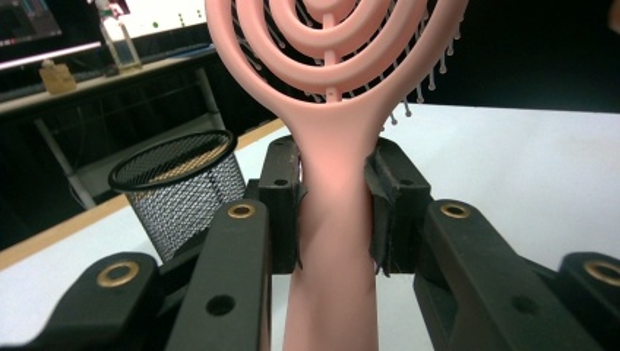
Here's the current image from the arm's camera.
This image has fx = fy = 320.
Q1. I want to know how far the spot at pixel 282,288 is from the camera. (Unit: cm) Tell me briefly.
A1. Close to 22.8 centimeters.

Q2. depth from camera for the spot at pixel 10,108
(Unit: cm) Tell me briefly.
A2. Approximately 82.5 centimeters.

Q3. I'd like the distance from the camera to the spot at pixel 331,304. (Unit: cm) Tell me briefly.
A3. Approximately 8.7 centimeters.

